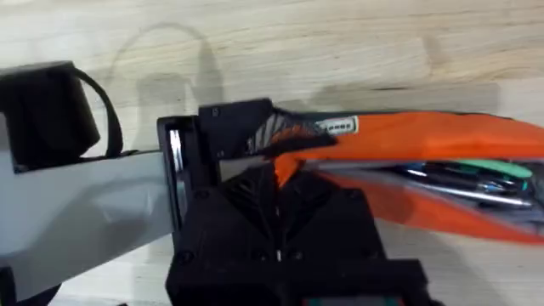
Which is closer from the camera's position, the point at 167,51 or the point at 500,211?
the point at 500,211

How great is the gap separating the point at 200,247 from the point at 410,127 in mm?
174

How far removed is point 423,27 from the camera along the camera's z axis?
0.285 m

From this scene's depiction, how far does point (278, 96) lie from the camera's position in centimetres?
31.8

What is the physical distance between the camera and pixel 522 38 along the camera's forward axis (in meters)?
0.268

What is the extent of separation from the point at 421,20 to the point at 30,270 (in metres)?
0.332

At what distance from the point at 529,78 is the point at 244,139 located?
0.252 m

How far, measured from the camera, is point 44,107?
18.8 centimetres

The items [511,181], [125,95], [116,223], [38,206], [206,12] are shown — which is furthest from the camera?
[125,95]

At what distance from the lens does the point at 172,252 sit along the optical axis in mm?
353

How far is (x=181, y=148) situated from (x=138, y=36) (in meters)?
0.215

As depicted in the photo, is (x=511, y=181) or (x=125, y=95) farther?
(x=125, y=95)

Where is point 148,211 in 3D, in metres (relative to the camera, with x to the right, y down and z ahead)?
(-0.077, 0.038, 0.188)

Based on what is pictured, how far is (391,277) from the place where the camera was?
9.6cm

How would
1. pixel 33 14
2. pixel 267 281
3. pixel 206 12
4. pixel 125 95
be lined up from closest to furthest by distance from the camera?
pixel 267 281
pixel 206 12
pixel 125 95
pixel 33 14

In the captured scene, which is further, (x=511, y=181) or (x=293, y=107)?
(x=293, y=107)

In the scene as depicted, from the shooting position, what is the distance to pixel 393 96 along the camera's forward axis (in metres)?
0.293

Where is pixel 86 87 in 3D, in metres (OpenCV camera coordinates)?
(-0.226, -0.072, 0.370)

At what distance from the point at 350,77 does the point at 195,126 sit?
0.537 ft

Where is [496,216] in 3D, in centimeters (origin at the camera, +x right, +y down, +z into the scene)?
(16.9, 5.2, 23.8)

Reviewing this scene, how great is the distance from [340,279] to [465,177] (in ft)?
0.615

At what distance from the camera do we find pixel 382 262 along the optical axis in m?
0.102

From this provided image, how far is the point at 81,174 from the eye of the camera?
0.522ft
